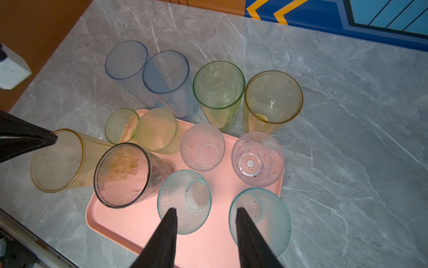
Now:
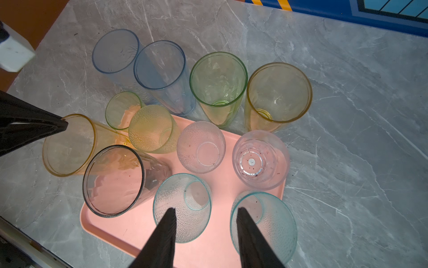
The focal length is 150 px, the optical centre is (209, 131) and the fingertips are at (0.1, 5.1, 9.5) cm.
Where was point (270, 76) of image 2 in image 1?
[266, 83]
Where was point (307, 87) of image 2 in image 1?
[298, 92]
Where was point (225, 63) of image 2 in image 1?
[225, 71]
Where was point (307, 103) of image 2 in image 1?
[299, 106]
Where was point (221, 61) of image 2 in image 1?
[221, 69]
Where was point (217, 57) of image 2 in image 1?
[218, 66]
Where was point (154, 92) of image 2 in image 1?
[160, 96]
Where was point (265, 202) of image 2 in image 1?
[263, 202]
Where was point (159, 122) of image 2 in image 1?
[164, 125]
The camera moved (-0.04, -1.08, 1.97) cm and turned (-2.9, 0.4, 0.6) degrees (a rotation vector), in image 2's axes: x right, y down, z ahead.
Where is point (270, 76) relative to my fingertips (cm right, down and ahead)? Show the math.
In image 1: (266, 83)
Lens distortion: small
Without the rotation = (266, 83) rotated by (2.9, -0.4, -0.6) degrees = (265, 74)
Parallax in x = 265 - 270 = -5 px, too small to triangulate
Estimated depth ≈ 22.3 cm
Right of the camera ≈ 9.1 cm
Down from the camera ≈ -7.5 cm
From the fingertips = (right, down, depth) - fingertips = (9.1, -7.5, 22.3) - (0.1, 5.1, 9.5) = (9.0, -12.6, 12.8) cm
If I closed now, would that point be between the fingertips? no
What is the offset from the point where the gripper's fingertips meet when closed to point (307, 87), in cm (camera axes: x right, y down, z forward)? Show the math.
In image 1: (298, 92)
Lens distortion: small, but non-square pixels can throw off triangulation
Estimated depth ≈ 19.9 cm
Right of the camera ≈ 13.0 cm
Down from the camera ≈ -5.4 cm
From the fingertips = (right, down, depth) - fingertips = (13.0, -5.4, 19.9) - (0.1, 5.1, 9.5) = (12.9, -10.5, 10.4) cm
If I closed now, would that point be between the fingertips? no
